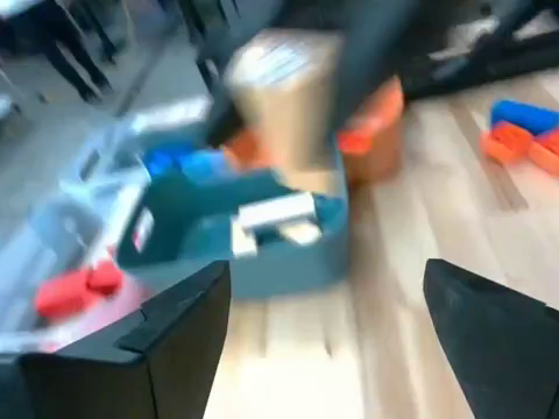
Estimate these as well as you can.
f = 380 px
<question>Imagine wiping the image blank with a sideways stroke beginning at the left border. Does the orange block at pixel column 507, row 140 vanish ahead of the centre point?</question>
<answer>No</answer>
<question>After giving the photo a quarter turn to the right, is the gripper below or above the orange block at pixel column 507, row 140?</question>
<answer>Above</answer>
